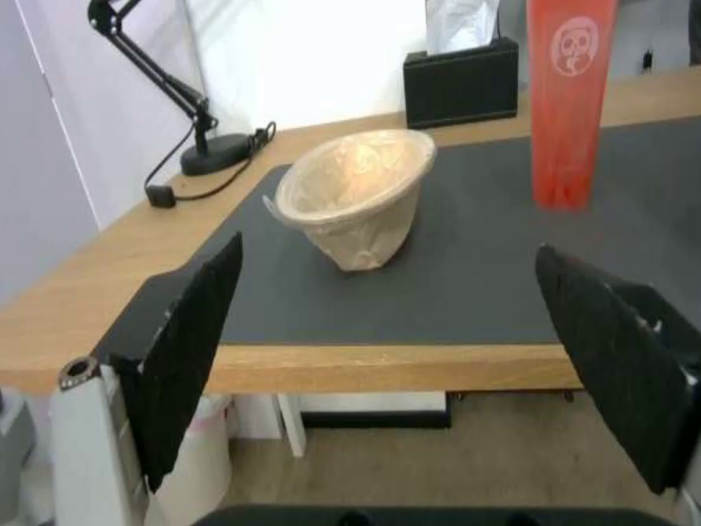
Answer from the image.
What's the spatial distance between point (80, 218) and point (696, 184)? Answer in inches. 48.9 inches
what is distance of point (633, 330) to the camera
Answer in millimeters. 83 millimeters
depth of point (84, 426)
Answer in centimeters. 6.8 centimeters
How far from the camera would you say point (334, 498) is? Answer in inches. 44.3 inches
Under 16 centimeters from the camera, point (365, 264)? no
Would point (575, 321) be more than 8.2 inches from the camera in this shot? no
